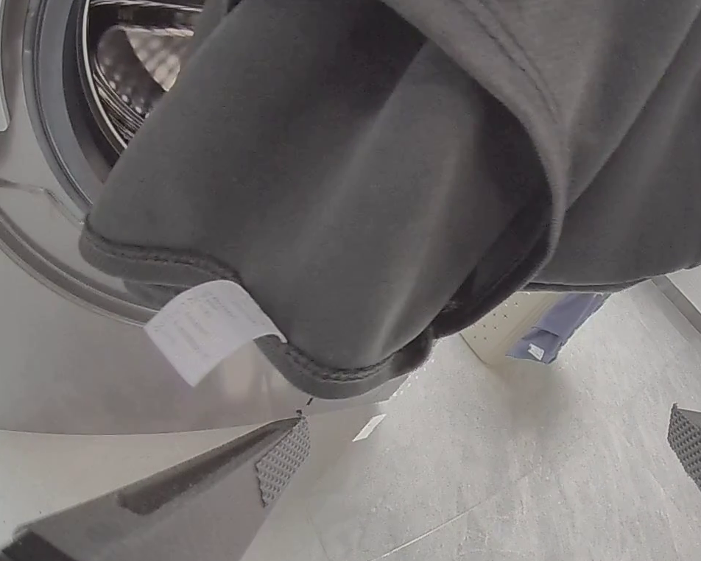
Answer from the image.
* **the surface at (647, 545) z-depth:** 56.1 cm.
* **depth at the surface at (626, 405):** 89.2 cm.
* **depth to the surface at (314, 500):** 50.0 cm.
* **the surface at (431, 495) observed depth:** 55.7 cm.
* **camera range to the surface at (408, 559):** 47.5 cm.
